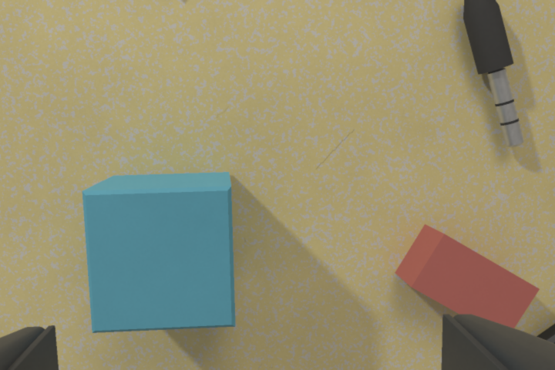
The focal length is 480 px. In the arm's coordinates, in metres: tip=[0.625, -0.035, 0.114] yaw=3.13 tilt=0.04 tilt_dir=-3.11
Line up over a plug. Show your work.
Plug: at (493, 62)
Where the gripper would land: (236, 246)
Gap right in the image ≈ 0.094 m
Gap up in the image ≈ 0.067 m
Image right, in the arm's axes = (cos(yaw), sin(yaw)) = (cos(3.13), sin(3.13)) = (-1.000, 0.012)
Image up, in the arm's axes = (-sin(yaw), cos(yaw)) = (-0.012, -1.000)
Move = gap right × image right + gap up × image up = 0.094 × (-1.000, 0.012) + 0.067 × (-0.012, -1.000) = (-0.095, -0.066) m
Goal = tip + move = (0.625, -0.035) + (-0.095, -0.066) = (0.530, -0.101) m
Distance to move = √((-0.095)² + (-0.066)²) = 0.116 m
Lined up already (within 0.02 m)? 0.116 ≥ 0.02, so no
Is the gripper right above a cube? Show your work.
Cube: at (160, 252)
Where the gripper would land: (236, 246)
Gap right in the image ≈ -0.023 m
Gap up in the image ≈ 0.011 m
Image right, in the arm's axes = (cos(yaw), sin(yaw)) = (cos(3.13), sin(3.13)) = (-1.000, 0.012)
Image up, in the arm's axes = (-sin(yaw), cos(yaw)) = (-0.012, -1.000)
Move = gap right × image right + gap up × image up = -0.023 × (-1.000, 0.012) + 0.011 × (-0.012, -1.000) = (0.023, -0.011) m
Goal = tip + move = (0.625, -0.035) + (0.023, -0.011) = (0.648, -0.046) m
Distance to move = √(0.023² + (-0.011)²) = 0.025 m
Lined up (within 0.02 m)? 0.025 ≥ 0.02, so no
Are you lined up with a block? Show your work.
Block: at (464, 279)
Where the gripper would land: (236, 246)
Gap right in the image ≈ 0.083 m
Gap up in the image ≈ -0.011 m
Image right, in the arm's axes = (cos(yaw), sin(yaw)) = (cos(3.13), sin(3.13)) = (-1.000, 0.012)
Image up, in the arm's axes = (-sin(yaw), cos(yaw)) = (-0.012, -1.000)
Move = gap right × image right + gap up × image up = 0.083 × (-1.000, 0.012) + (-0.011) × (-0.012, -1.000) = (-0.083, 0.012) m
Goal = tip + move = (0.625, -0.035) + (-0.083, 0.012) = (0.542, -0.023) m
Distance to move = √((-0.083)² + 0.012²) = 0.084 m
Lined up (within 0.02 m)? 0.084 ≥ 0.02, so no
